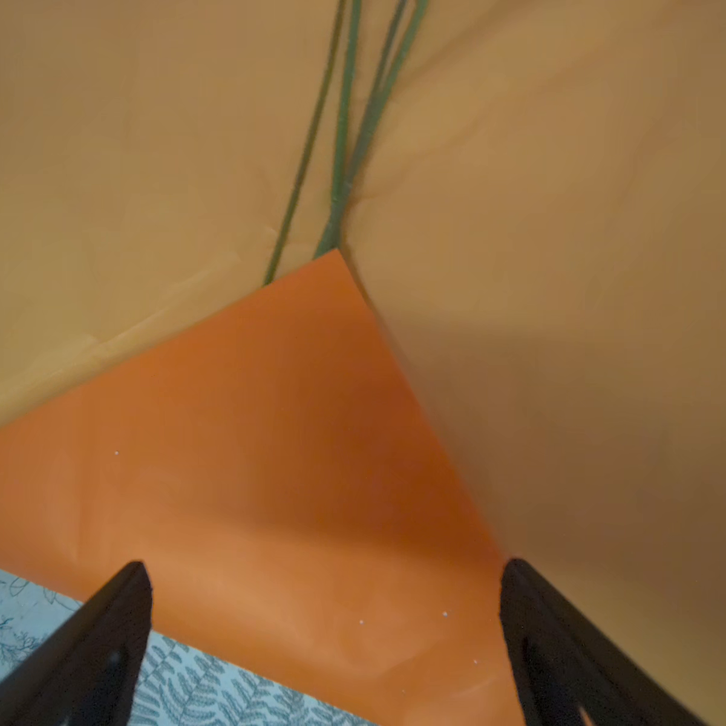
Q1. How far left or right, up or down, and forward or back must the fingertips move to reach the green stem @ x=331, y=62? (Unit: centimetres)
A1. 0.6 centimetres to the right, 12.0 centimetres up, 20.0 centimetres forward

